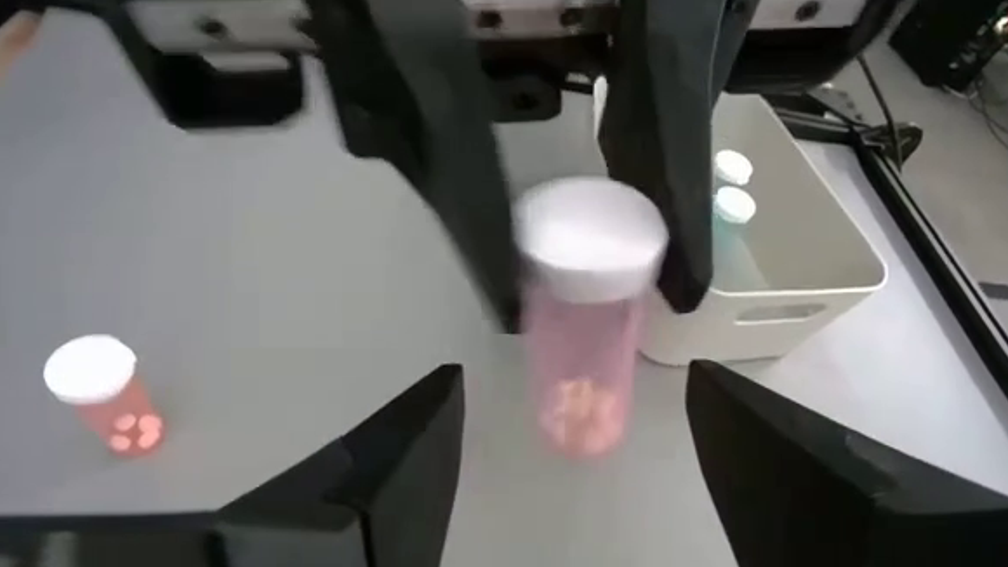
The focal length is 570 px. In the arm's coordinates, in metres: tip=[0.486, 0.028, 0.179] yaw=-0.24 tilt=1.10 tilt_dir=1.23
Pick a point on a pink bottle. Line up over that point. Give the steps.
Pink bottle: at (586, 317)
Going straight down, the gripper lands at: (586, 390)
Offset right in the image: about -0.004 m
Offset up in the image: about 0.005 m
Image right, in the arm's axes = (cos(yaw), sin(yaw)) = (cos(-0.24), sin(-0.24)) = (0.971, -0.238)
Image up, in the arm's axes = (-sin(yaw), cos(yaw)) = (0.238, 0.971)
Move = offset right * image right + offset up * image up = -0.004 * (0.971, -0.238) + 0.005 * (0.238, 0.971) = (-0.003, 0.006) m
New position = tip + move = (0.486, 0.028) + (-0.003, 0.006) = (0.483, 0.034) m
Length of the move = sqrt((-0.003)^2 + 0.006^2) = 0.007 m
Lined up to begin with (within 0.02 m)? 0.007 < 0.02, so yes
